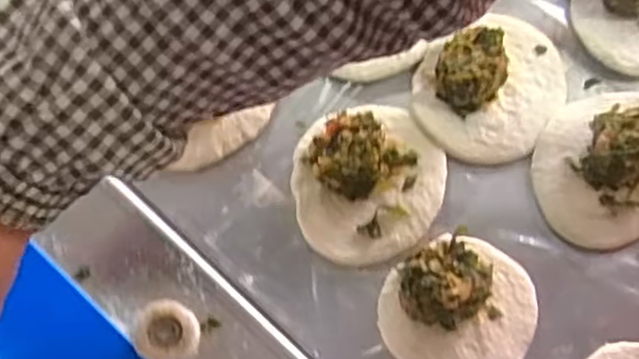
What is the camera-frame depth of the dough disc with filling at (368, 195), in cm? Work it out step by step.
Edges: (368, 104), (368, 266)
True size parallel to the image plane ≈ 9.1 cm
Size in the image = 266 - 104 = 162 px
Focal length ≈ 730 px
Depth = focal length · true size / size in the image = 730 · 9.1 / 162 = 41.0 cm
